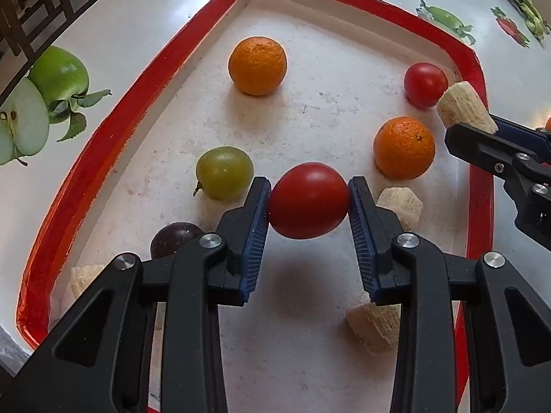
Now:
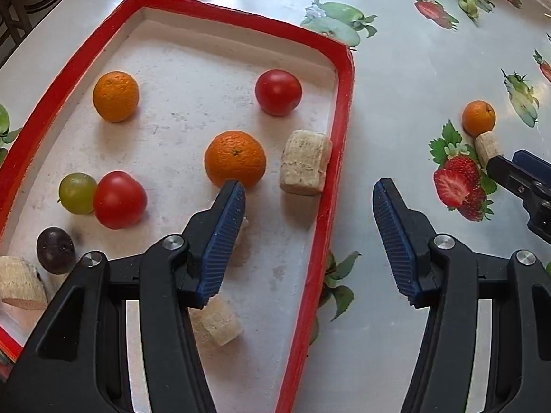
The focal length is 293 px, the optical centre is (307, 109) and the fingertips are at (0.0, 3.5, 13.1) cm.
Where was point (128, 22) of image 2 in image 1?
out of view
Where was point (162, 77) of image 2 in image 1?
[300, 53]
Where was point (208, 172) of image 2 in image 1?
[377, 157]
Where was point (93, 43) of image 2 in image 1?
[217, 4]
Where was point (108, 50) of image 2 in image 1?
[229, 16]
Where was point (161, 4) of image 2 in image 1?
out of view
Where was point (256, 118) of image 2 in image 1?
[403, 108]
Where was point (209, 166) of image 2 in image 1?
[382, 151]
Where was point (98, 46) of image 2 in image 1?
[221, 9]
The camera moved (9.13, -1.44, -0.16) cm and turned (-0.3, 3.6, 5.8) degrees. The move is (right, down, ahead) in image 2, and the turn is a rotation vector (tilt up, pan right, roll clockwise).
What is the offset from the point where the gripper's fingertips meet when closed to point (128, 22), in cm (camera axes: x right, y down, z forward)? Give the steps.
Same point in image 1: out of view, so can't triangulate
Depth by eye ≈ 22.2 cm
Right of the camera ≈ -16.3 cm
Down from the camera ≈ -7.9 cm
From the fingertips = (right, down, depth) - fingertips = (-16.3, -7.9, 22.2) - (0.0, 3.5, 13.1) = (-16.3, -11.4, 9.1) cm
Would the fingertips close on that exact spot? no
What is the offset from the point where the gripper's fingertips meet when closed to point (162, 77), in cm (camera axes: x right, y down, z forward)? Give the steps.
Same point in image 1: (300, 53)
Lens distortion: too large to triangulate
Depth by eye ≈ 20.9 cm
Right of the camera ≈ -11.4 cm
Down from the camera ≈ -2.6 cm
From the fingertips = (right, down, depth) - fingertips = (-11.4, -2.6, 20.9) - (0.0, 3.5, 13.1) = (-11.4, -6.1, 7.8) cm
Would the fingertips close on that exact spot? no
